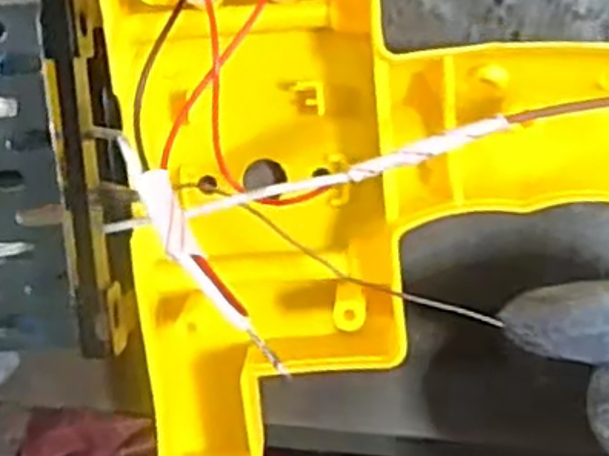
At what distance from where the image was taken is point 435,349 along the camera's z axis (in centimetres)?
24.1

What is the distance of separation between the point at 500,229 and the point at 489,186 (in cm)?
2.7

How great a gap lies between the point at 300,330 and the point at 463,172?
0.058 m

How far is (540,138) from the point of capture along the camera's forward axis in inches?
8.41

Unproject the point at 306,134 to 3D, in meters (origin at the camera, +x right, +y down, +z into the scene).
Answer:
(0.001, -0.022, 0.223)

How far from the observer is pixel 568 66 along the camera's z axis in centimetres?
20.7

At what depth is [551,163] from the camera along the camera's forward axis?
21.1 cm

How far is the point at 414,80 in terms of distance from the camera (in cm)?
21.1

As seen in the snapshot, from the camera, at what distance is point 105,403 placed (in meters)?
0.240

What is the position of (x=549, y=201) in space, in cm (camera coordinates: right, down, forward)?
(5.4, -0.6, 20.8)

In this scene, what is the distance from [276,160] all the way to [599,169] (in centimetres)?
7.4

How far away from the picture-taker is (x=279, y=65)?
0.720 feet

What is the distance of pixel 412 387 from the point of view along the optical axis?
0.241 m

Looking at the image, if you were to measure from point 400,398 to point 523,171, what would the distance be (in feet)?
0.224

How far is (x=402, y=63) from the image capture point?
0.665 feet

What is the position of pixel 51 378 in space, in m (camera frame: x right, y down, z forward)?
(-0.063, 0.037, 0.241)
